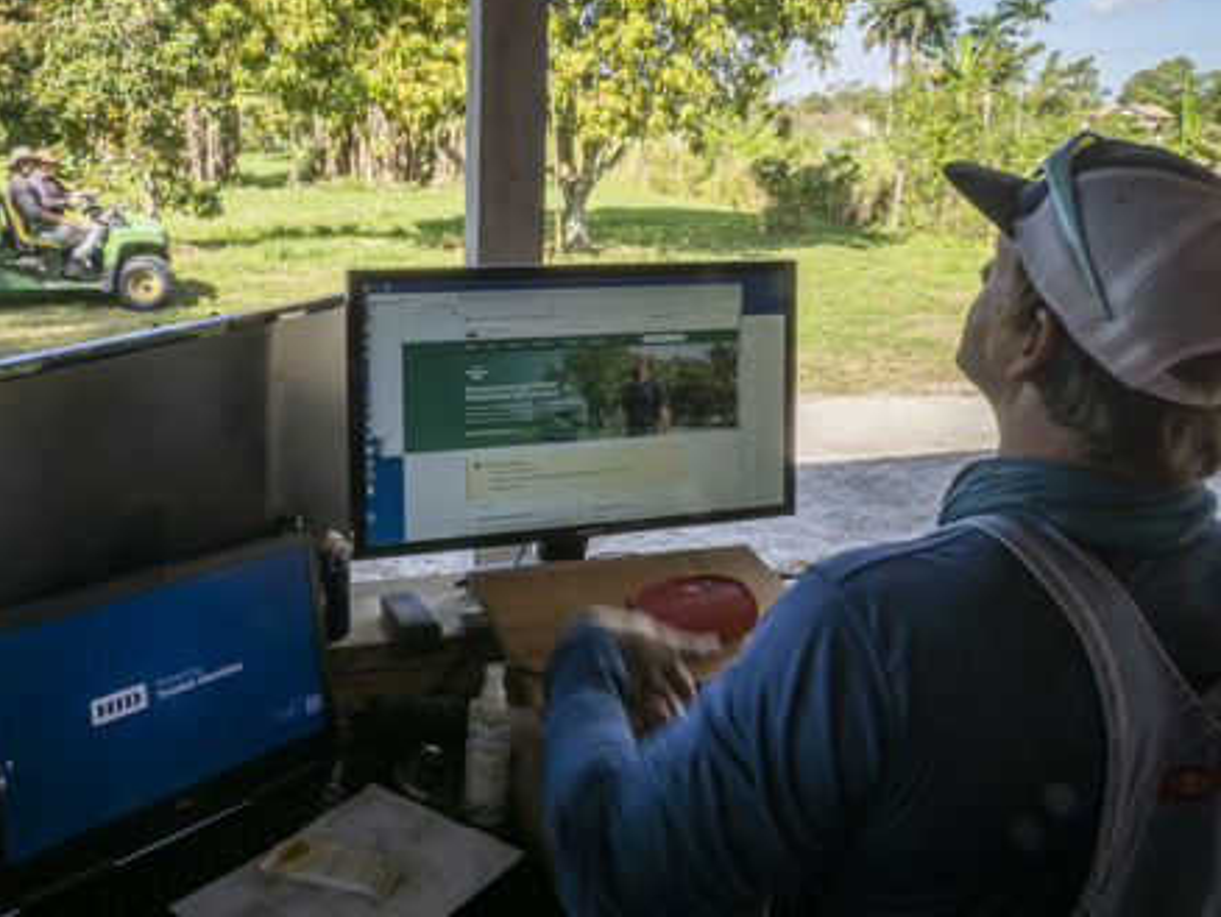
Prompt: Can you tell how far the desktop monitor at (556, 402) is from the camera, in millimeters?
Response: Close to 1924 millimeters.

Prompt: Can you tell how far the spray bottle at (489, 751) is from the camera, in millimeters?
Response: Close to 1648 millimeters.

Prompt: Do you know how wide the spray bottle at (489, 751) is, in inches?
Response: Just about 1.8 inches.

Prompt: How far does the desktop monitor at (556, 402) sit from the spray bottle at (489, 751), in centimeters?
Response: They're about 45.2 centimeters apart.

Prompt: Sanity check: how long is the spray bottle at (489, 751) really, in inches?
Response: Estimated 6.7 inches.

